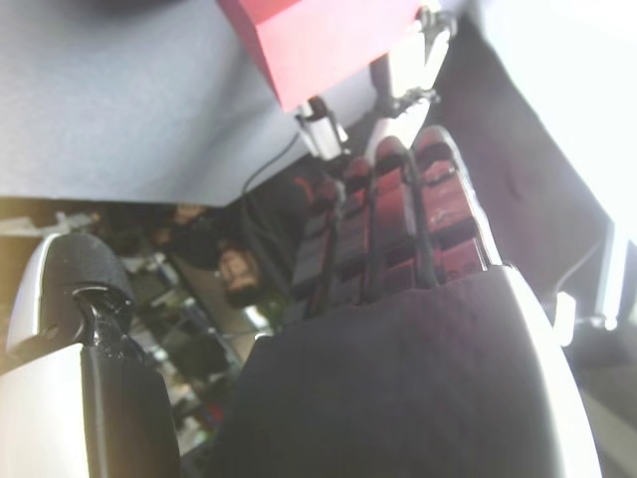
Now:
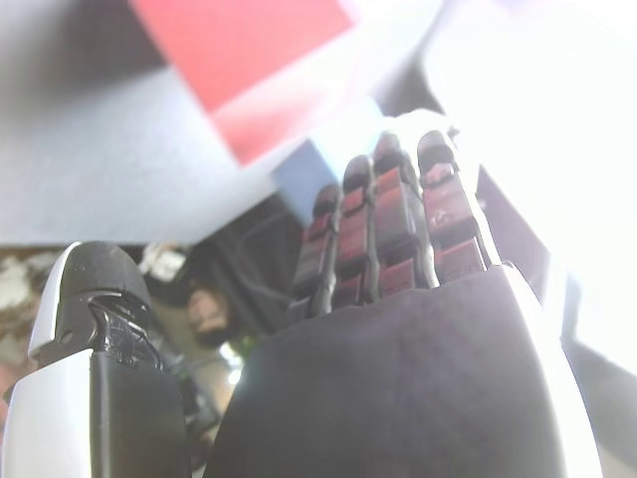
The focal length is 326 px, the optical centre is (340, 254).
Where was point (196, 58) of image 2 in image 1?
out of view
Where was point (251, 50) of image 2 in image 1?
out of view
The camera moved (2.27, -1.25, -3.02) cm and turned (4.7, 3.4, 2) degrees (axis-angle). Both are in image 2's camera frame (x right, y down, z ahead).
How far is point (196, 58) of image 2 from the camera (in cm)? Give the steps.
In image 1: out of view, so can't triangulate
Estimated depth ~ 17.4 cm
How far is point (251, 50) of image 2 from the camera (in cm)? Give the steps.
In image 1: out of view, so can't triangulate
Estimated depth ~ 17.7 cm
